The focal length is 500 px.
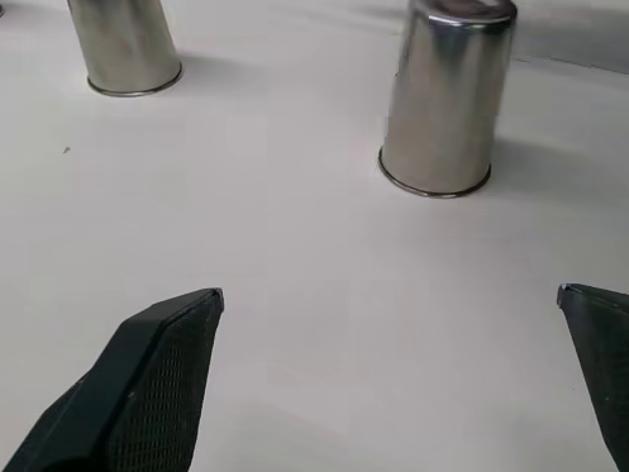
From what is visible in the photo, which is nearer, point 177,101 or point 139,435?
point 139,435

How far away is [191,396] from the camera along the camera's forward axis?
3.31 inches

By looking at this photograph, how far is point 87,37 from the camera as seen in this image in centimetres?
29.5

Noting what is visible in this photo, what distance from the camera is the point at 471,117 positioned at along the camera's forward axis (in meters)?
0.220

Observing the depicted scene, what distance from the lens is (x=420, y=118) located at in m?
0.225

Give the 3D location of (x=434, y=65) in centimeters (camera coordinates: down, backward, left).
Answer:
(-7.2, -21.0, -5.1)

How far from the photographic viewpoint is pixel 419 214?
0.234 meters

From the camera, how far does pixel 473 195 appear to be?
0.799 ft

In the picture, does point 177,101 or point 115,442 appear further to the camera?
point 177,101

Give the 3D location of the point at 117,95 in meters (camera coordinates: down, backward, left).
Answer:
(-0.085, -0.312, 0.119)

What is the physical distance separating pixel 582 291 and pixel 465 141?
0.145 meters

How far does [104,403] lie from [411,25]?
197mm

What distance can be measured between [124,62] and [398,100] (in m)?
0.167

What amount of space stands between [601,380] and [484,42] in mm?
157

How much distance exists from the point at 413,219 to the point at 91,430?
189 mm

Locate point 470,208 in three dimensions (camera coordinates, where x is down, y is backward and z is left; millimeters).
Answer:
(-13, -237, -75)

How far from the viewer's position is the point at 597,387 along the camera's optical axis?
0.085 metres

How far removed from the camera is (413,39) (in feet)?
0.698

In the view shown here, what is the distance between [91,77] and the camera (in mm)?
315
